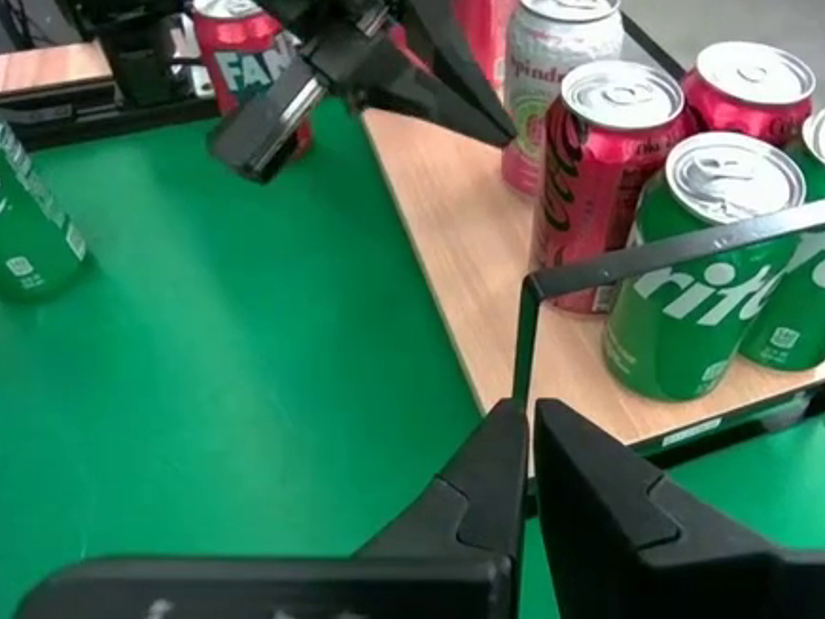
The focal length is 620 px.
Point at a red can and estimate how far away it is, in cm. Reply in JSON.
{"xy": [748, 84], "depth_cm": 27.8}
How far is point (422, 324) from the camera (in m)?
0.40
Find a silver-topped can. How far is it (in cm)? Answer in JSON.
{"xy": [564, 27], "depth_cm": 31.8}
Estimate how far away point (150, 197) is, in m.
0.47
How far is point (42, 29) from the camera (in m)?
1.34
